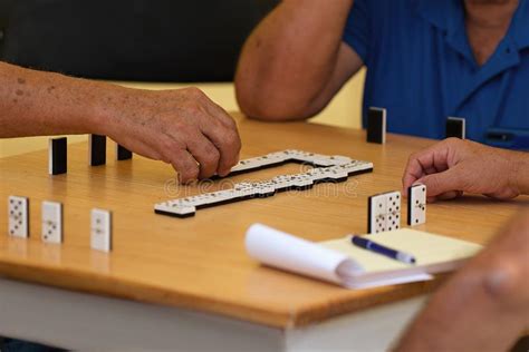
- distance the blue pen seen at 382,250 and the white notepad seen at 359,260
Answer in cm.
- 4 cm
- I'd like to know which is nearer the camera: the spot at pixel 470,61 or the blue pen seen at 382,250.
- the blue pen seen at 382,250
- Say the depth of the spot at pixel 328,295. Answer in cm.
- 186 cm
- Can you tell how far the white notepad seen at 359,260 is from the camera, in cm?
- 194 cm
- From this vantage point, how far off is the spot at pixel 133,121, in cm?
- 235 cm
